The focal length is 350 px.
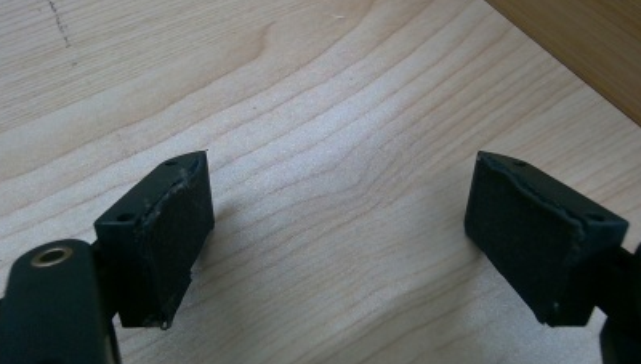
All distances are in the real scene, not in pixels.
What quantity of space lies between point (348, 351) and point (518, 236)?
0.160 ft

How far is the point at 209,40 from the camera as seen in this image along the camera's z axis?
0.429ft

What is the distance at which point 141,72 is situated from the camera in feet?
0.41

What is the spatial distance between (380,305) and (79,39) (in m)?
0.14

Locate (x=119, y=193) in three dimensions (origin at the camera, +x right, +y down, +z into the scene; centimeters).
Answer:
(-6.1, 0.3, 10.4)

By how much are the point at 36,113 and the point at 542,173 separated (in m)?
0.15

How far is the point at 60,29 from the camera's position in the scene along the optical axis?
132mm

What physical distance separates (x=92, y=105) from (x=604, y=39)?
171 mm

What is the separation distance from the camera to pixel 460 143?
11.3cm

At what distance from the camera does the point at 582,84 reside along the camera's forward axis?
0.12 m

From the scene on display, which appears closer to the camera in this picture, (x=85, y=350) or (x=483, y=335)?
(x=85, y=350)

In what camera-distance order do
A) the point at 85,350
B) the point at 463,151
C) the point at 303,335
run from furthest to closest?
the point at 463,151, the point at 303,335, the point at 85,350

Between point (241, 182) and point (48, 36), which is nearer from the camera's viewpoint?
point (241, 182)

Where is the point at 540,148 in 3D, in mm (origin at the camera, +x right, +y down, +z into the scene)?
(71, -11, 113)

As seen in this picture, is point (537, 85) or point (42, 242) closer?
point (42, 242)

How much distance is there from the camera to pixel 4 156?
108 mm

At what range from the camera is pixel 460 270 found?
0.10m

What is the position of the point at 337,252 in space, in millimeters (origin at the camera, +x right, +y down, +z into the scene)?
(5, 20, 98)

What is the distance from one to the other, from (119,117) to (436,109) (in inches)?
4.21

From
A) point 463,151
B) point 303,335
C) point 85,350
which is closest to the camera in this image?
point 85,350

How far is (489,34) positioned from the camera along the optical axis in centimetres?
13.4

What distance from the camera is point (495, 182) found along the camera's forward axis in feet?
0.26

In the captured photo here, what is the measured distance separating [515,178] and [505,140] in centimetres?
4.7
